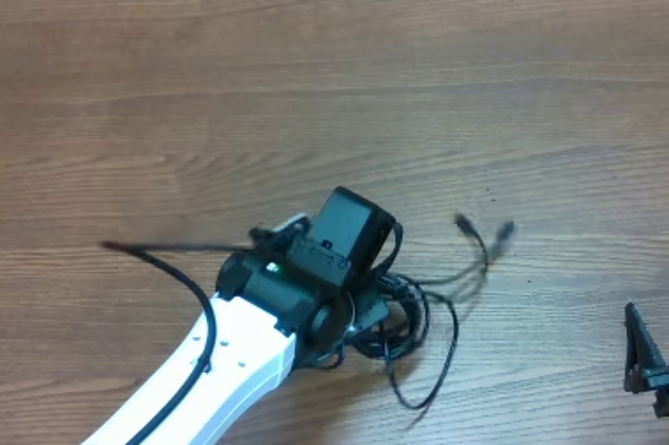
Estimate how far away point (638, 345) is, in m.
0.707
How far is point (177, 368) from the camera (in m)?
0.489
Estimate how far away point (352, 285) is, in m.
0.729
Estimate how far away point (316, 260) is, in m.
0.609
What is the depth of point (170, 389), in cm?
47.6
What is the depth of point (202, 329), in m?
0.512
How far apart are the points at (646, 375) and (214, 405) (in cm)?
38.1
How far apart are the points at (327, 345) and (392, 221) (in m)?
0.117
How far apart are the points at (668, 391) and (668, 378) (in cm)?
1.1
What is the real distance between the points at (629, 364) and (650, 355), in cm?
4.5
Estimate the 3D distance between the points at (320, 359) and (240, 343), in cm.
22.5
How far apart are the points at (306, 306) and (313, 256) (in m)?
0.078
